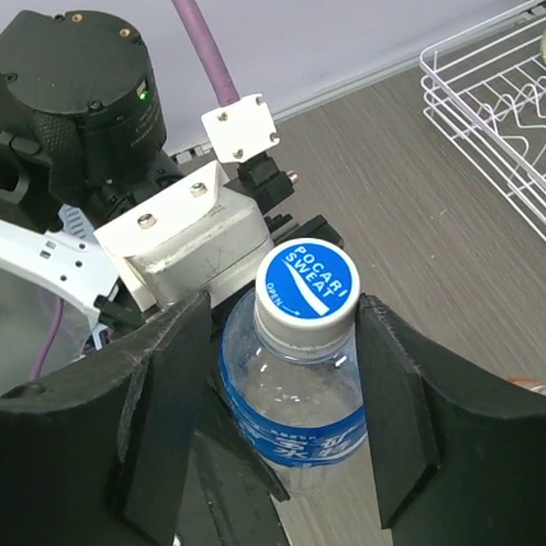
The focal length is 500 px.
**By how much, and which way, is the white cap @ (307, 281) off to the side of the gripper (mm)? Leave out the unit. Use signs: + is right.**
9

**sideways move needed to align with the bottle @ (288, 358) (mm)? Leave out the unit. Use signs: + is right.**
4

